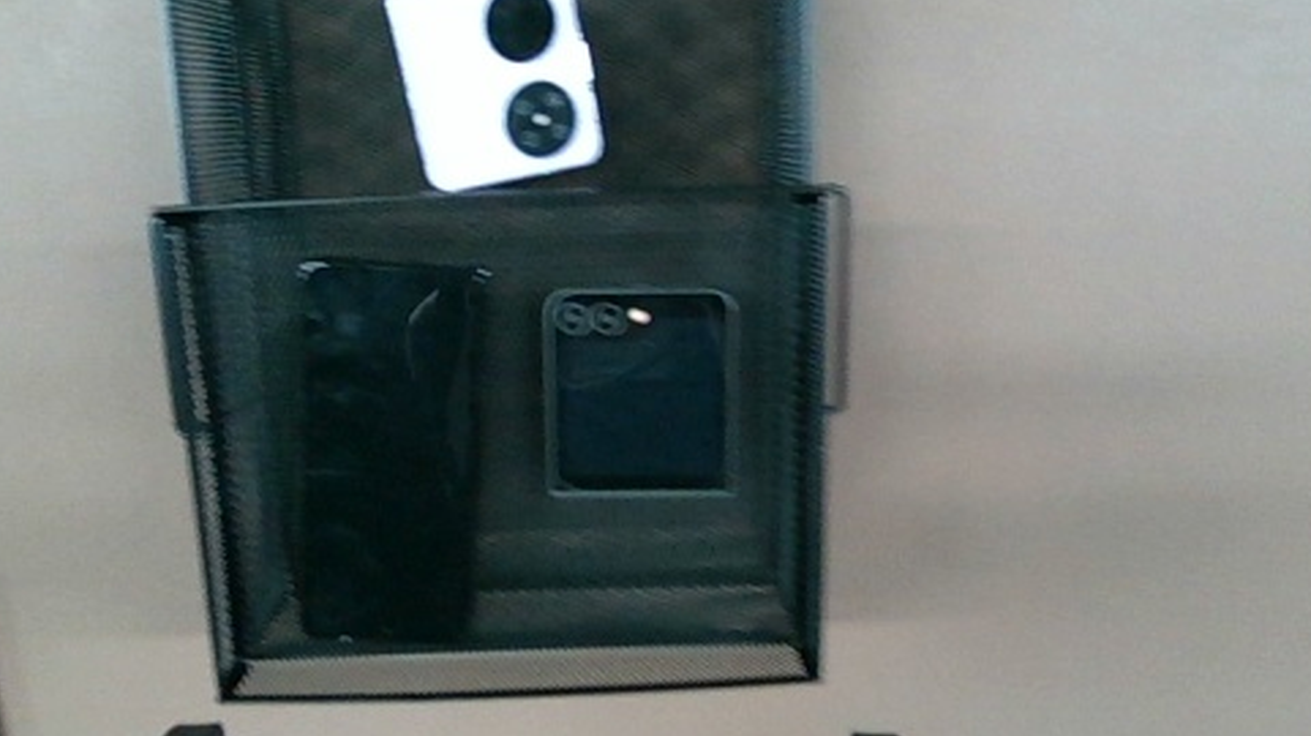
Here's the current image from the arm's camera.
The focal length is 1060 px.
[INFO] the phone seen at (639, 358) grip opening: 7.2 centimeters
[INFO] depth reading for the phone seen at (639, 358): 40.4 centimeters
